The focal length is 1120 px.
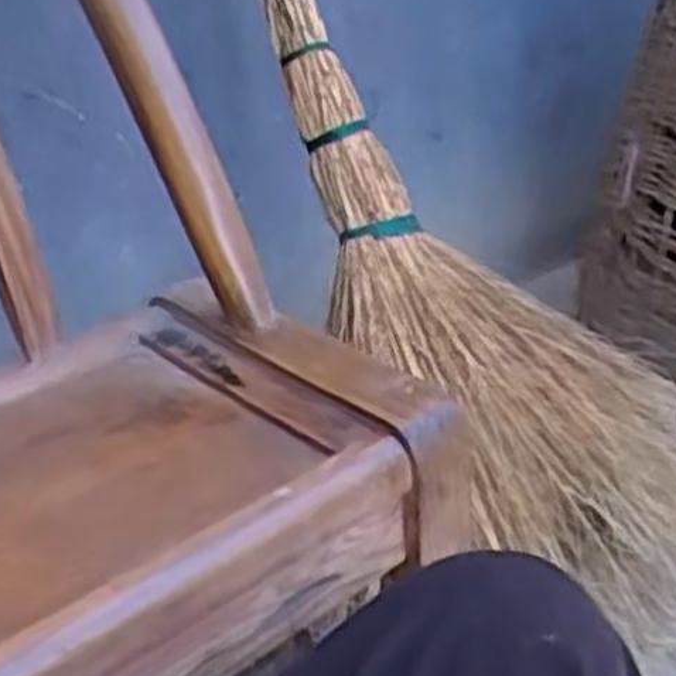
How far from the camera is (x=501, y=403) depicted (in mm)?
929

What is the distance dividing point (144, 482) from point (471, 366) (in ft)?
1.185

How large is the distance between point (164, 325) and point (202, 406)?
0.095 meters

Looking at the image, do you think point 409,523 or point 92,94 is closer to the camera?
point 409,523

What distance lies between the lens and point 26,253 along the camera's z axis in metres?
0.736

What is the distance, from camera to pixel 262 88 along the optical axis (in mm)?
1114

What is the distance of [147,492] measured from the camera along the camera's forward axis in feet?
2.100

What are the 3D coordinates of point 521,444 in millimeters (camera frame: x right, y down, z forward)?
(152, 89, 926)

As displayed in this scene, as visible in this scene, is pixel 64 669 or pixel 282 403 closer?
pixel 64 669

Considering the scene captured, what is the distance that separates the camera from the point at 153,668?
573mm

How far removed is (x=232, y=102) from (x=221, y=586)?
0.678 metres

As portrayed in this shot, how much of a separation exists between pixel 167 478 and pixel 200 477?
0.022 meters

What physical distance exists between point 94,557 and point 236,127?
66.2 centimetres

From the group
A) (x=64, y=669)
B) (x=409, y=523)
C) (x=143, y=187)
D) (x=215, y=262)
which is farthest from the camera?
(x=143, y=187)

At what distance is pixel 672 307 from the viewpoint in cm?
115.9

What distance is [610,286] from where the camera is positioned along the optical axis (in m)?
1.281

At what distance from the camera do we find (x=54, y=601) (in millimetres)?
566

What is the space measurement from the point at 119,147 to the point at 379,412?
1.663 feet

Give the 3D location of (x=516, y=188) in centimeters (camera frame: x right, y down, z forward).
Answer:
(22.8, -19.0, 140.7)

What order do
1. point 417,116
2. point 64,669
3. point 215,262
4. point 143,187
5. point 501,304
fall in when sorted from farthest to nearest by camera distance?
1. point 417,116
2. point 143,187
3. point 501,304
4. point 215,262
5. point 64,669

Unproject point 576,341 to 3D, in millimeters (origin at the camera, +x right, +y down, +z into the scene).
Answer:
(207, 4, 963)

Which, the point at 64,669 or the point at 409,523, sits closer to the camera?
the point at 64,669

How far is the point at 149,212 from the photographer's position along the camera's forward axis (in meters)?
1.094
